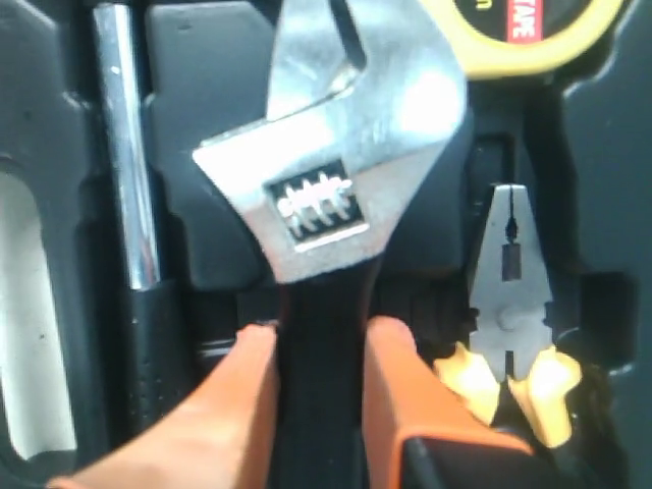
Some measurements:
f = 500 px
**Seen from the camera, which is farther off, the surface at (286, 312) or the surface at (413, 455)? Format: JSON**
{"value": "surface at (286, 312)"}

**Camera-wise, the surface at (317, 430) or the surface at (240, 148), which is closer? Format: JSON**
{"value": "surface at (240, 148)"}

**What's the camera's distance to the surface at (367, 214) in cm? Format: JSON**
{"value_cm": 9.8}

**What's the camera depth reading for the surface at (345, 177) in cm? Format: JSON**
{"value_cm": 9.5}

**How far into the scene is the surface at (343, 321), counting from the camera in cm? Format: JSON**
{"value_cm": 10.7}

